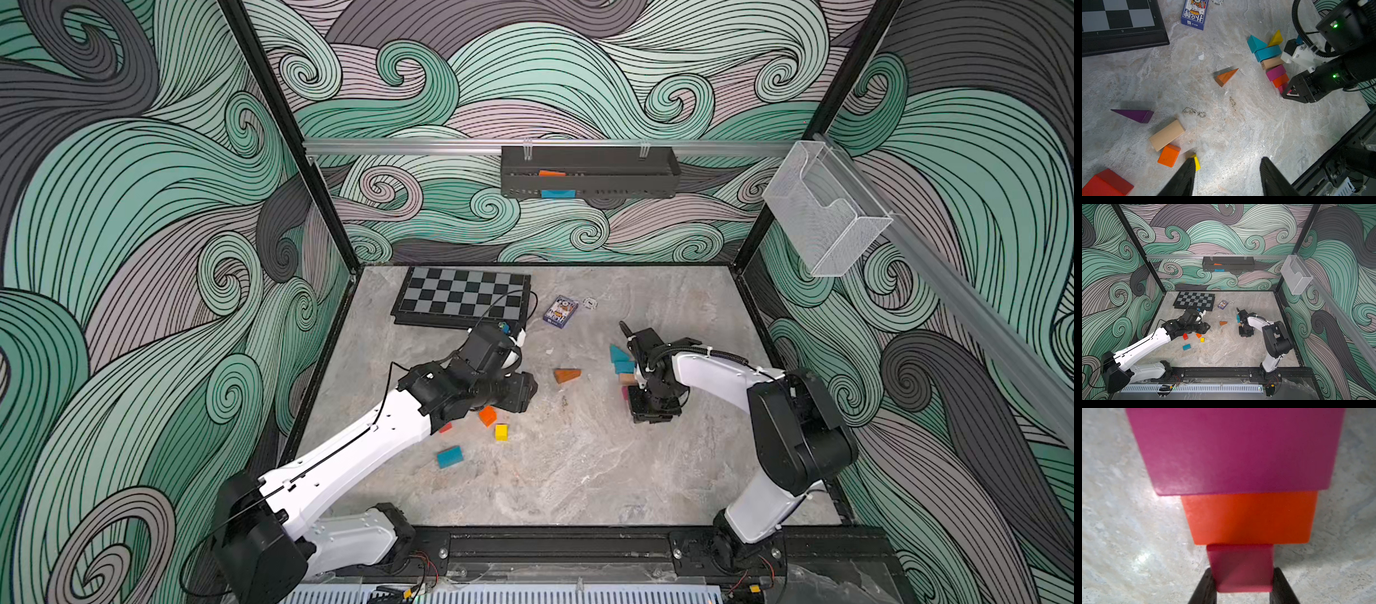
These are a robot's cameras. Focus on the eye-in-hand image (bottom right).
* **the small pink block located at (1240, 569) fingertip range:** 21 mm
